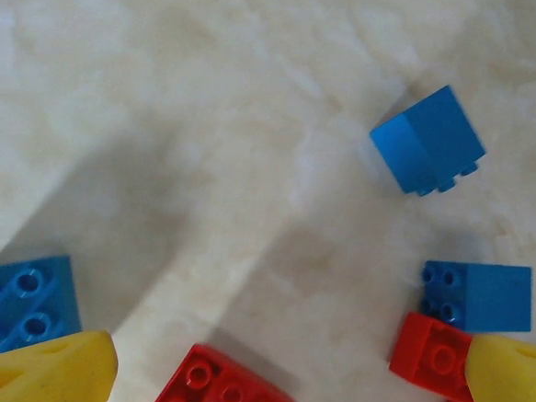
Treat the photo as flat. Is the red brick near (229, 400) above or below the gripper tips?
below
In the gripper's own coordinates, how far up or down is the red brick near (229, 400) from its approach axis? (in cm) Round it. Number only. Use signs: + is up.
-6
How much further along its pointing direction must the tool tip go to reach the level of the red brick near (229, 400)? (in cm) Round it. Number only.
3
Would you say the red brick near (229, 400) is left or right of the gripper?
left
